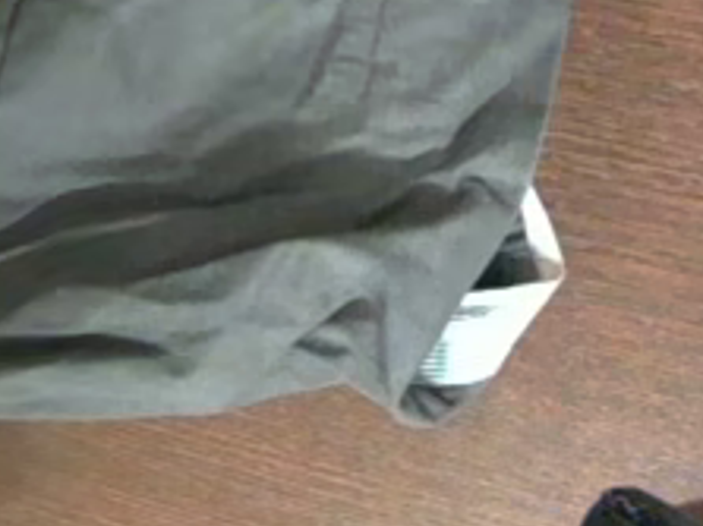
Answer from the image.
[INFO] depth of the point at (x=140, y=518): 308 millimetres.
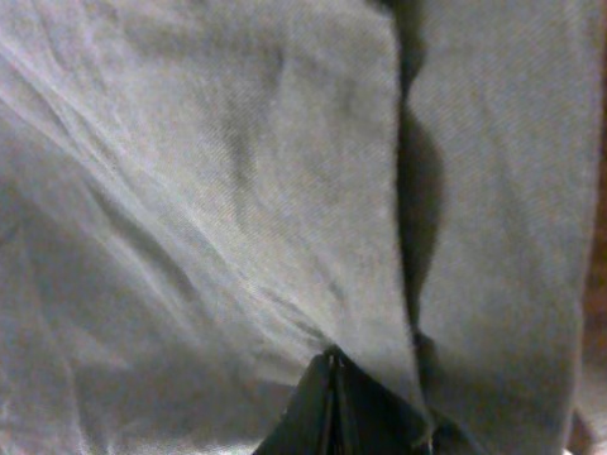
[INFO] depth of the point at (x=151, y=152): 115 millimetres.
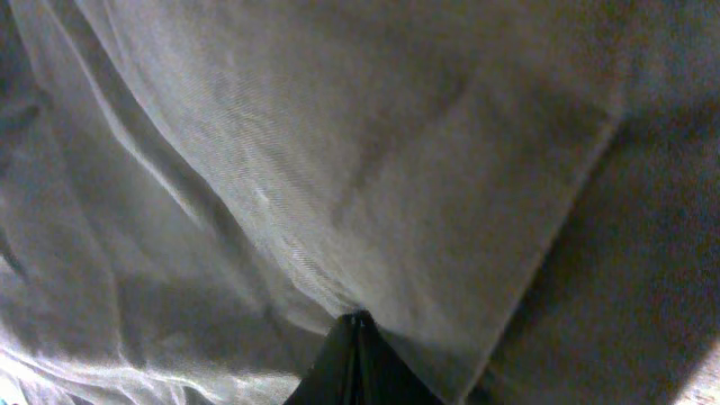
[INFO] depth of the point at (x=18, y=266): 160 millimetres.
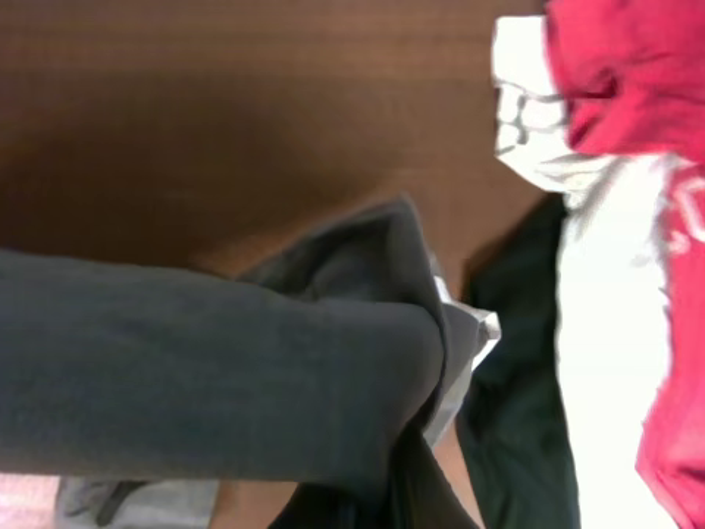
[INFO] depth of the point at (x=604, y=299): 382 millimetres.
